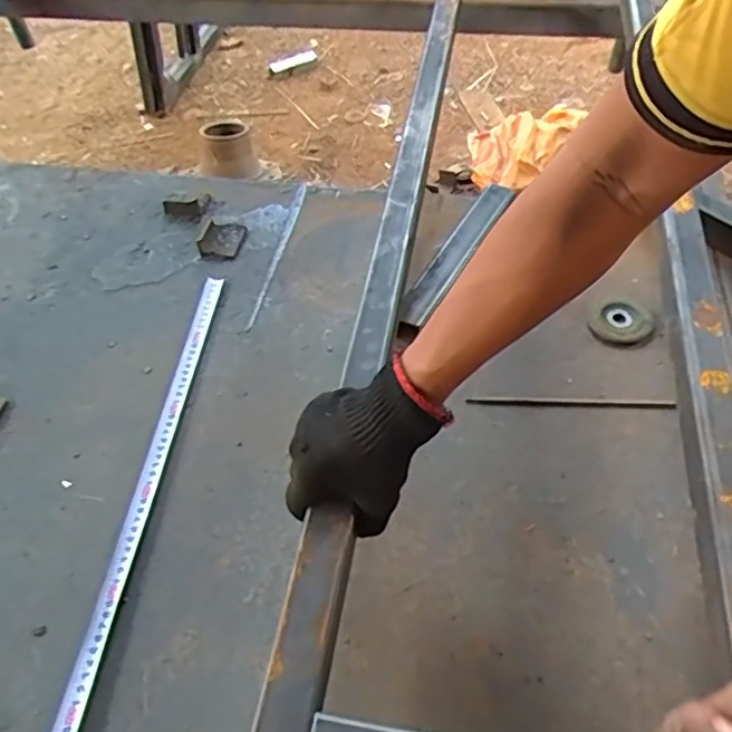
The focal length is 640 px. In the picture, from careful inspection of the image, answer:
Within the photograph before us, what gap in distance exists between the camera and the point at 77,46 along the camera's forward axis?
7.180 ft

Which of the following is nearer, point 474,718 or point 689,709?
point 689,709

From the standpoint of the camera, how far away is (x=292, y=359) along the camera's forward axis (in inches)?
28.44

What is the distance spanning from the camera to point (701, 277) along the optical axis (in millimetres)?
646

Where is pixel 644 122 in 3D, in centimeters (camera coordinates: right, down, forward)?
(14.8, -13.0, 34.2)

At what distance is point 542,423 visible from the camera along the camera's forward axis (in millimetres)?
665

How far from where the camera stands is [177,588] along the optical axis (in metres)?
0.56

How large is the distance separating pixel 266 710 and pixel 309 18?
4.163 ft

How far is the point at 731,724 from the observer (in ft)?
0.89

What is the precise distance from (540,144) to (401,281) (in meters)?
1.35

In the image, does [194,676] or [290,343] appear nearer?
[194,676]

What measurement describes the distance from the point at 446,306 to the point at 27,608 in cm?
44.5

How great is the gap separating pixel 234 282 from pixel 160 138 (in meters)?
1.56

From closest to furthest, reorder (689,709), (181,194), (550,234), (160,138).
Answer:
(689,709) < (550,234) < (181,194) < (160,138)

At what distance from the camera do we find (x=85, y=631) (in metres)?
0.55

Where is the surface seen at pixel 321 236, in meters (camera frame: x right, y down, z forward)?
(-0.058, -0.172, 0.852)

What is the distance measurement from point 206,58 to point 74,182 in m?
1.75

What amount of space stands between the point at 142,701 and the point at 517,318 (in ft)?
1.37

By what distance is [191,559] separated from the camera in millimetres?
580

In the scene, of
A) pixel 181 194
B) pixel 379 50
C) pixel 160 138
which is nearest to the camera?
pixel 181 194

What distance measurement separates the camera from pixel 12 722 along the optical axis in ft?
1.67

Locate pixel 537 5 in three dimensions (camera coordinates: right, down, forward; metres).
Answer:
(0.335, -0.706, 1.257)

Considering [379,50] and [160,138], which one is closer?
[160,138]
